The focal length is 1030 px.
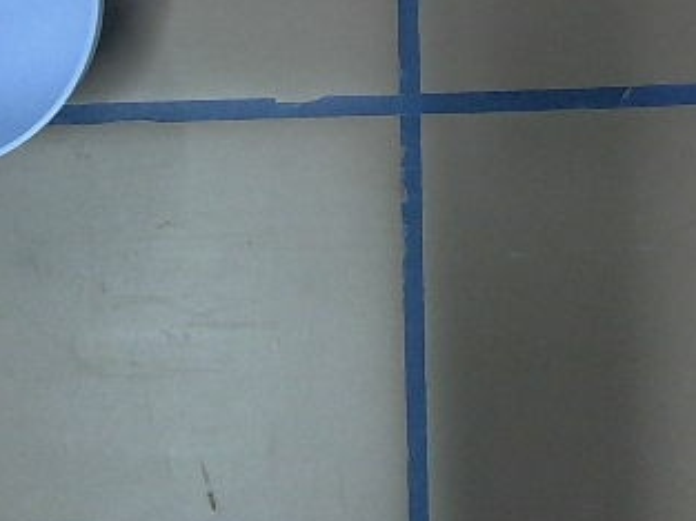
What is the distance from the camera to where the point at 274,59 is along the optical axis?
0.484m

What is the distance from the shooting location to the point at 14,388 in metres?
0.516

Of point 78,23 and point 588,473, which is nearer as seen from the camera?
point 78,23

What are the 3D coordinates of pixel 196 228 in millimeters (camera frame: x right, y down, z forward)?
(-73, -16, 499)

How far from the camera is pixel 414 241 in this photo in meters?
0.498

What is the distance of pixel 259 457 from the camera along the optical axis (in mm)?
520

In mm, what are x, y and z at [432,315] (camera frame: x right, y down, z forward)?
(41, 26, 505)

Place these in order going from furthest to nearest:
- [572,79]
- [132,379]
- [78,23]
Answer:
[132,379]
[572,79]
[78,23]

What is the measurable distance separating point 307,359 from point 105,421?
0.106 meters

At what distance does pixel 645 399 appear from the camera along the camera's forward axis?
510 millimetres

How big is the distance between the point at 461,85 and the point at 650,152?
0.095m

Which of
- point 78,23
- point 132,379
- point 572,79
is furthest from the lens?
point 132,379

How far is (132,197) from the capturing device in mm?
497

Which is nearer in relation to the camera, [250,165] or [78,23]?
[78,23]

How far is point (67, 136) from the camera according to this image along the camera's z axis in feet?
1.616

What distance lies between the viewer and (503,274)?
1.642 feet

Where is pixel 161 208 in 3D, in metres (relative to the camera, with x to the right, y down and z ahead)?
(-0.091, -0.025, 0.498)

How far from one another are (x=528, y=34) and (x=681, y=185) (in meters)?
0.102

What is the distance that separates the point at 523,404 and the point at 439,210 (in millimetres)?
104

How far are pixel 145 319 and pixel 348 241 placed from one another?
107 millimetres

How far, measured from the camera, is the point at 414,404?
51.3cm

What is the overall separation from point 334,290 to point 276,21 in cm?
13.2
